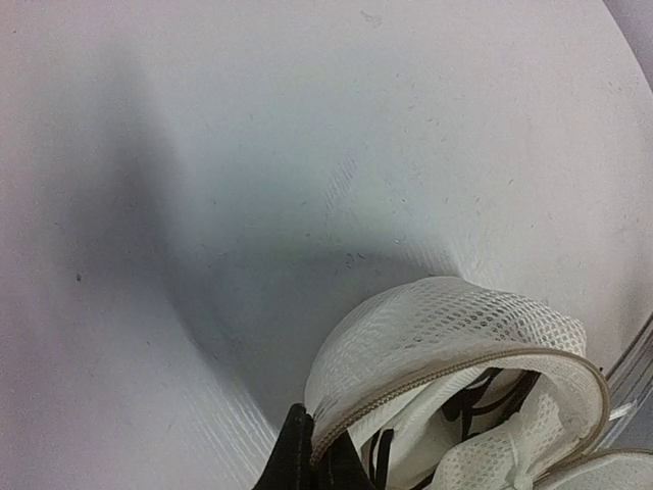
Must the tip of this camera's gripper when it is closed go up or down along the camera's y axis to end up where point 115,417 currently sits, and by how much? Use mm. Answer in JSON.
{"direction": "down", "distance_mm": 72}

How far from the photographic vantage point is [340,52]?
0.788ft

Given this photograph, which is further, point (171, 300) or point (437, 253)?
point (437, 253)

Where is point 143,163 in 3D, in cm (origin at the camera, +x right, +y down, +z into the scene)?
(-11.7, -5.1, 21.0)

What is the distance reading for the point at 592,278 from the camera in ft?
0.906

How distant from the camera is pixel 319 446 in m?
0.069

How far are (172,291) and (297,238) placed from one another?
0.088m

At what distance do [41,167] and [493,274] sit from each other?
0.354 metres

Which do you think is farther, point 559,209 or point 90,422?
point 559,209

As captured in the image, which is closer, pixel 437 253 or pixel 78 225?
pixel 78 225

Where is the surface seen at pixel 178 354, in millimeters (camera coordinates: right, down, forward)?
(-91, 75, 206)

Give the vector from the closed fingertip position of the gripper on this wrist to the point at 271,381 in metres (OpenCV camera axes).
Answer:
(-0.029, 0.041, 0.123)

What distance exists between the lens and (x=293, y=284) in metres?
0.223

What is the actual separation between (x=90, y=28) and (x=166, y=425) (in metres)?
0.312

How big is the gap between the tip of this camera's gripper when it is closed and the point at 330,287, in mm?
136

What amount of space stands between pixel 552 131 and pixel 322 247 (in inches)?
10.09

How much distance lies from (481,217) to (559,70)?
221mm

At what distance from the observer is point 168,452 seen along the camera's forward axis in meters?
0.199

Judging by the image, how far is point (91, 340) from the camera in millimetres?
195

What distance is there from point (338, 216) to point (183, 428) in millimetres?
181

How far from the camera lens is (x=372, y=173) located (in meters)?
0.237

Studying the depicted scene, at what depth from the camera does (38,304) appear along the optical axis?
0.620ft

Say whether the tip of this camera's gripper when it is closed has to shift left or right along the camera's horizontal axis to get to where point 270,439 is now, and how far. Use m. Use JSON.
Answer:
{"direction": "left", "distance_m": 0.032}

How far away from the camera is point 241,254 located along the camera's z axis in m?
0.218

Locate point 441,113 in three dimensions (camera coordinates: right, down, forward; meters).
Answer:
(0.097, -0.099, 0.252)
